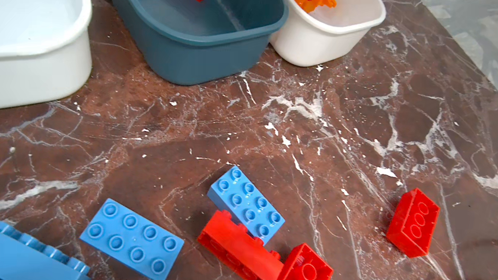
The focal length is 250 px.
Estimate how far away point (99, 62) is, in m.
0.25
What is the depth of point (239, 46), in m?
0.24
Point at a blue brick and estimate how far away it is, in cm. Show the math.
Position in the image: (120, 233)
Endpoints: (93, 217), (173, 263)
Apparent span = sqrt((173 - 93)^2 + (263 - 217)^2) = 92 px
True span ≈ 6.3 cm
Depth = focal length * true span / apparent span = 250 * 6.3 / 92 = 17.1 cm
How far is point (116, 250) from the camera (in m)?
0.17
